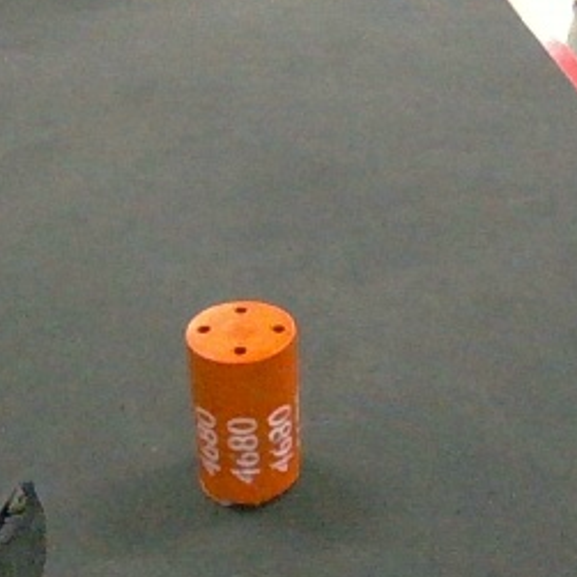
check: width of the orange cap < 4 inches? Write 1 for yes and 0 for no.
1
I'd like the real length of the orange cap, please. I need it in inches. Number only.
3.4
